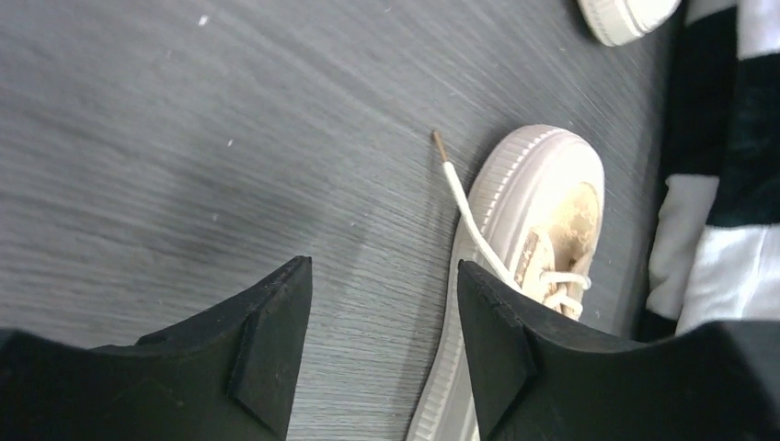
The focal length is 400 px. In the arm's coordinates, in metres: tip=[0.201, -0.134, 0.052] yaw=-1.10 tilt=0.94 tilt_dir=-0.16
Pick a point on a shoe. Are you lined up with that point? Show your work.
Shoe: pixel (532, 209)
Where the gripper would land if lowered straight down: (320, 248)
Offset right in the picture ≈ 0.102 m
Offset up in the picture ≈ 0.014 m
Picture right, in the arm's axes = (cos(yaw), sin(yaw)) = (cos(-1.10), sin(-1.10)) = (0.454, -0.891)
Picture up, in the arm's axes = (-sin(yaw), cos(yaw)) = (0.891, 0.454)
Move = offset right * picture right + offset up * picture up = 0.102 * (0.454, -0.891) + 0.014 * (0.891, 0.454) = (0.059, -0.085) m
Target = tip + move = (0.201, -0.134) + (0.059, -0.085) = (0.260, -0.219) m
Distance to move = sqrt(0.059^2 + (-0.085)^2) = 0.103 m
Lined up (within 0.02 m)? 0.103 >= 0.02, so no
